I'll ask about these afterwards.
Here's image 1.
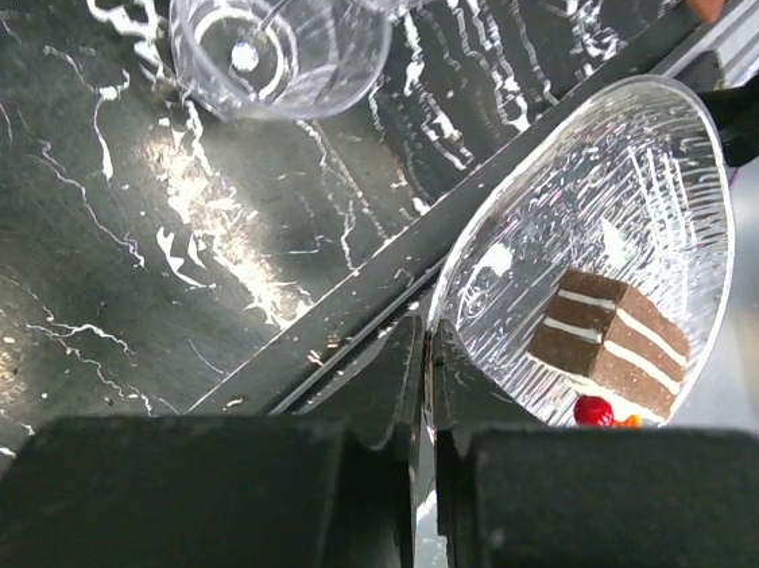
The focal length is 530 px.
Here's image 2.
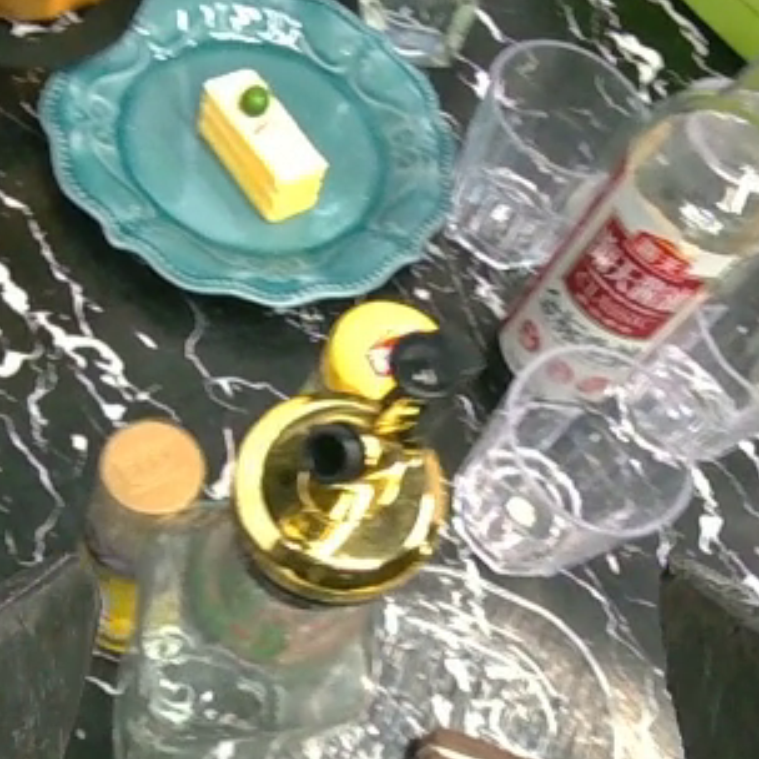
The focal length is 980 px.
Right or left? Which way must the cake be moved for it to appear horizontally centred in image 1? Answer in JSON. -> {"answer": "left"}
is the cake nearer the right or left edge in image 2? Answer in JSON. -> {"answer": "left"}
